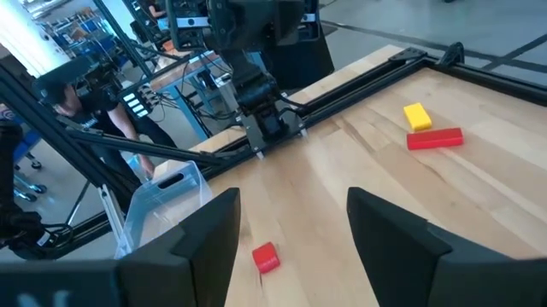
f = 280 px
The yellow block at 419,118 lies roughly 0.441 m from the fingertips.
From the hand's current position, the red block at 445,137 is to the right.
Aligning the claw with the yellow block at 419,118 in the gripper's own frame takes 0.239 m right and 0.058 m down.
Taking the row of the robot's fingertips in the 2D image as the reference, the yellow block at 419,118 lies above it.
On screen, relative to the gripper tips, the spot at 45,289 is lower.
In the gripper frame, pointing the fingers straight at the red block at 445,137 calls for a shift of 0.252 m right and 0.072 m down.
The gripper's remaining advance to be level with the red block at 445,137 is 0.304 m.
